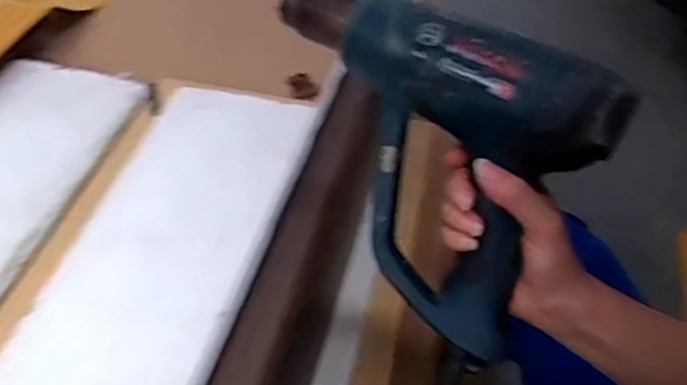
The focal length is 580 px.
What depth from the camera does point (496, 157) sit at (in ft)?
1.21

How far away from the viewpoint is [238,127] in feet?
3.46

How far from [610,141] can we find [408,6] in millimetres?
141

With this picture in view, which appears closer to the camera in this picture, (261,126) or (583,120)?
(583,120)

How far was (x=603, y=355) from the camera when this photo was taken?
379mm

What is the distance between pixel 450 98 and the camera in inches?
13.59

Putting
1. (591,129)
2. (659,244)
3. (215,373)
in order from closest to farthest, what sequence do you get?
(591,129) → (215,373) → (659,244)

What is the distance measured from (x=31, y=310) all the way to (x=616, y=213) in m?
0.91

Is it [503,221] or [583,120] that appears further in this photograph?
[503,221]

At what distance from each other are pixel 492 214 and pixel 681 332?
166mm

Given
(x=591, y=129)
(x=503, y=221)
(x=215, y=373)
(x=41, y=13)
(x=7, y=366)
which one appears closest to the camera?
(x=591, y=129)

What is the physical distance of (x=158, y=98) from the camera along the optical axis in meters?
1.10

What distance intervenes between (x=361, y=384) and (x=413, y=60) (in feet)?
1.74

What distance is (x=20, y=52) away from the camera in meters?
1.22

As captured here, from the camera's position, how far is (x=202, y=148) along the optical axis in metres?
1.03

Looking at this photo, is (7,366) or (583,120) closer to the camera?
(583,120)

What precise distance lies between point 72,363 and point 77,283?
11.9cm

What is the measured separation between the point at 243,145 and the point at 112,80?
0.26 meters

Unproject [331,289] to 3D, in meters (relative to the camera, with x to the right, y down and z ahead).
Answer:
(-0.015, 0.132, 0.797)

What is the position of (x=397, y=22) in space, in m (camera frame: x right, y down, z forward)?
(0.032, -0.100, 0.344)

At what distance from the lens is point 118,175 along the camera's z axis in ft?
3.23

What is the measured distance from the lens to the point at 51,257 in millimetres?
882

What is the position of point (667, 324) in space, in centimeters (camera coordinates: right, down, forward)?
(22.3, 9.1, 38.0)
